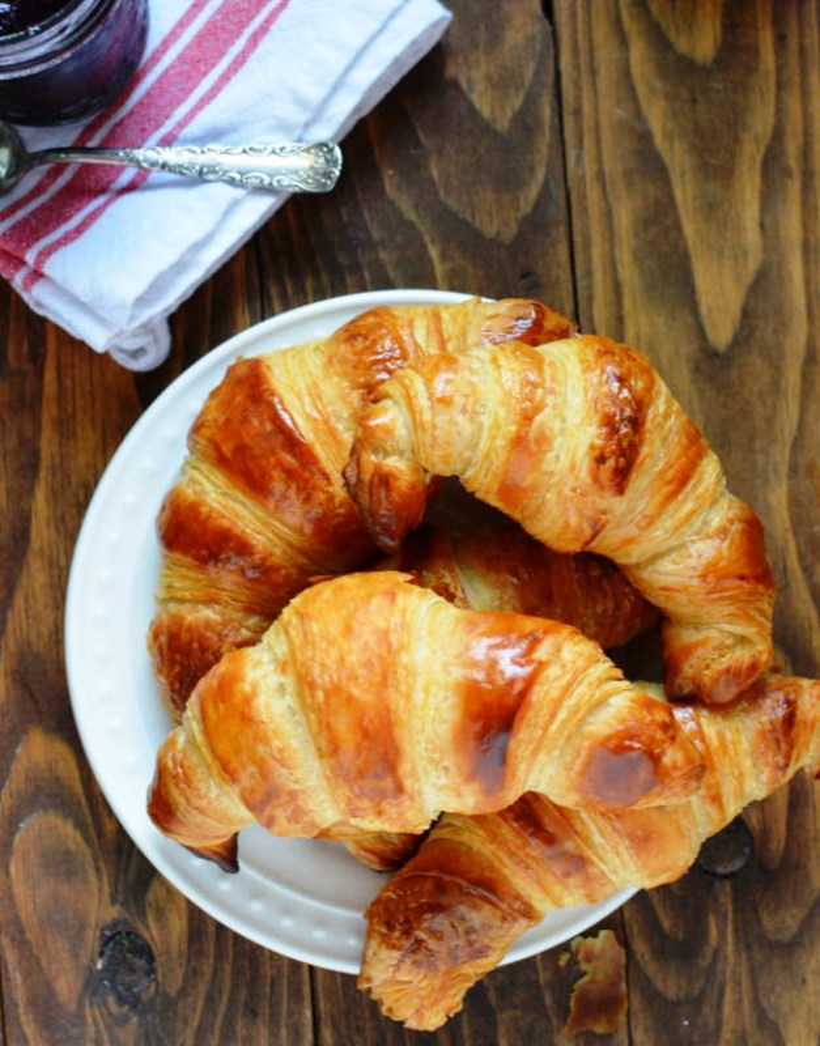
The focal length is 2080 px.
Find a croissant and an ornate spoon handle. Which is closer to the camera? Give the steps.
Croissant: pixel (407, 721), depth ≈ 57.3 cm
Ornate spoon handle: pixel (222, 162), depth ≈ 66.6 cm
Depths: 57.3 < 66.6
Answer: croissant
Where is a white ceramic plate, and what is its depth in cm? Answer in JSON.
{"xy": [139, 719], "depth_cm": 66.4}
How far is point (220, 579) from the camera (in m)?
0.631
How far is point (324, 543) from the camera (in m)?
0.625
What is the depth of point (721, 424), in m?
0.692
